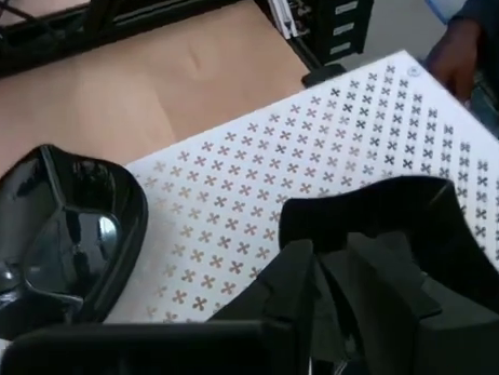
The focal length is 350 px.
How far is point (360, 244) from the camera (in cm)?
9.5
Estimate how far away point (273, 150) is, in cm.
22.1
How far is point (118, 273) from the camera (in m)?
0.155
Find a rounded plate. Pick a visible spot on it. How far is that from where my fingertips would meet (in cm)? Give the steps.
Where the fingertips would meet: pixel (325, 245), depth ≈ 11.0 cm
Rounded plate: pixel (42, 245), depth ≈ 15.7 cm
Forward = object depth - fingertip depth = 15.7 - 11.0 = 4.7 cm
Right of the fingertips ≈ -12.4 cm
Down from the fingertips ≈ 0.9 cm
Distance = √(forward² + right² + down²) = √(4.7² + (-12.4)² + 0.9²) = 13.3 cm
